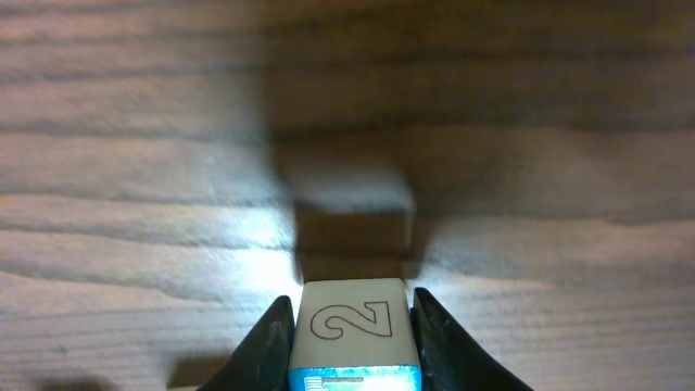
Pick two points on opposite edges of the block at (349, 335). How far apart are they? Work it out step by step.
True size ≈ 2.8 cm
Opposite edges: (295, 335), (412, 335)
Size in pixels = 412 − 295 = 117 px
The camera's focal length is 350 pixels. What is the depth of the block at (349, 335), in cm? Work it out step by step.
Depth = focal length × true size ÷ size in pixels = 350 × 2.8 ÷ 117 = 8.4 cm
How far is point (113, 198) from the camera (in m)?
0.10
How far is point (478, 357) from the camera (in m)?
0.06
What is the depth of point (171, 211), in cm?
9.8
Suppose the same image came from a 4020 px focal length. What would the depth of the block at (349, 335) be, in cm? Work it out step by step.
Depth = focal length × true size ÷ size in pixels = 4020 × 2.8 ÷ 117 = 96.2 cm
